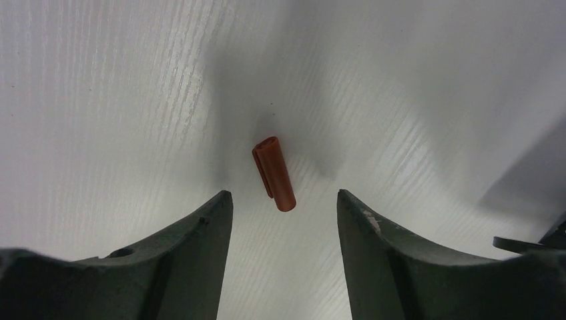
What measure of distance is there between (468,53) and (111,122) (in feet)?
0.551

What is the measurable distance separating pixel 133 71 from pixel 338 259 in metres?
0.159

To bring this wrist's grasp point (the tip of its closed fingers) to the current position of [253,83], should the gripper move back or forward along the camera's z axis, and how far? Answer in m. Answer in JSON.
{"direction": "back", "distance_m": 0.019}

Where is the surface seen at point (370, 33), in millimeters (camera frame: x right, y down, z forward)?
(36, -55, 123)

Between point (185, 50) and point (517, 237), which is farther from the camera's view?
point (517, 237)

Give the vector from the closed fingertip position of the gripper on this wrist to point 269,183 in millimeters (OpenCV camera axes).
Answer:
(-7, -7, 1)

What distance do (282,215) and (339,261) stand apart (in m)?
0.057

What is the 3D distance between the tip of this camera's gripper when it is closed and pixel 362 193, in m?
0.048

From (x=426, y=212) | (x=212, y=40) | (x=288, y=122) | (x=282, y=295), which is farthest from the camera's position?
(x=282, y=295)

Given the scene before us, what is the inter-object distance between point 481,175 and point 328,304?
5.45 inches

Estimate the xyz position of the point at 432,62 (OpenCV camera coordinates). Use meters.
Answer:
(0.066, -0.045, 0.131)

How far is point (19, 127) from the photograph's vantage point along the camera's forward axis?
0.133m

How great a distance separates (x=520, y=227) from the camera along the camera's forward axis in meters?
0.188

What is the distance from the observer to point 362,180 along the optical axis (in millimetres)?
161

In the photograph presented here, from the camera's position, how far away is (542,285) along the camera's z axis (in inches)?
1.32

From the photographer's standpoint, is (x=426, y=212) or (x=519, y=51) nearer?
(x=519, y=51)

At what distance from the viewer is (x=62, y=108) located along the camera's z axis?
0.129 m

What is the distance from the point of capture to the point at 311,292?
207mm

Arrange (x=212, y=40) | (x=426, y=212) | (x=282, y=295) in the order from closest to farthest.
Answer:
1. (x=212, y=40)
2. (x=426, y=212)
3. (x=282, y=295)

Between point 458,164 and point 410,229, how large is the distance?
0.050 metres

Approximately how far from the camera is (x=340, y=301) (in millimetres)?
215

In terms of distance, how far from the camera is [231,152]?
146mm

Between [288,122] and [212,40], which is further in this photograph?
[288,122]

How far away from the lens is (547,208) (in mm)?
182

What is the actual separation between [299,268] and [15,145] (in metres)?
0.169

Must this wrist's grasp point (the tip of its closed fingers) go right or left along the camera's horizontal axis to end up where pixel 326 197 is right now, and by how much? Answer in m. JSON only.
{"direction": "right", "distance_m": 0.024}

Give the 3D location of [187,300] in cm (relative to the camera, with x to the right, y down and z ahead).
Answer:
(-2.8, 3.9, 8.0)
